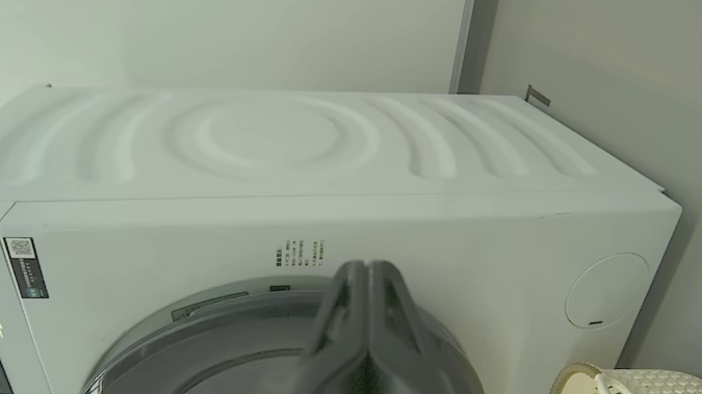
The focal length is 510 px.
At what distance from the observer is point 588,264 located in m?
0.530

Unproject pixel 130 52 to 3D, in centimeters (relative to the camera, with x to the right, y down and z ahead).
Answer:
(-38.8, -25.3, 94.3)

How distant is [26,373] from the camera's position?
0.489m

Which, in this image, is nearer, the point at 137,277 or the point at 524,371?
the point at 137,277

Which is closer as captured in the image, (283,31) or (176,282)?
(176,282)

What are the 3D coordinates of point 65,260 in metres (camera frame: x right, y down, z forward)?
(-0.252, 0.055, 0.447)

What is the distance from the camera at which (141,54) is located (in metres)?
0.949

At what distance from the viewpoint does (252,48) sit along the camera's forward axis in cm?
98.0

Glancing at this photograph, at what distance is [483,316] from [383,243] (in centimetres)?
14.8

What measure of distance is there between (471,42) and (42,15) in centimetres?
76.4

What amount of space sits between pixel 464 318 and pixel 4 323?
1.471 ft

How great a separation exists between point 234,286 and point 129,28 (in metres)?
0.639

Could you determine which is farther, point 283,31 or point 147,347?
point 283,31

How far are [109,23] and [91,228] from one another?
23.78 inches

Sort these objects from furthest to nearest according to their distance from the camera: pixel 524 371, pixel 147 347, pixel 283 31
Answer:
1. pixel 283 31
2. pixel 524 371
3. pixel 147 347

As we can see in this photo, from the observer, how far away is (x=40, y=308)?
18.02 inches

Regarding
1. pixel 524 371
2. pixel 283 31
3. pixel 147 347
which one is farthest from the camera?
pixel 283 31

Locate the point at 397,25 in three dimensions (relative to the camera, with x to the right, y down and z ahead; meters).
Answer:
(0.086, -0.317, 1.008)

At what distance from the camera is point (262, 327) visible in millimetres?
479

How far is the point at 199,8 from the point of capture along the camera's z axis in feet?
3.071

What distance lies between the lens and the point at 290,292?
0.479 metres

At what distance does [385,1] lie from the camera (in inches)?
38.87
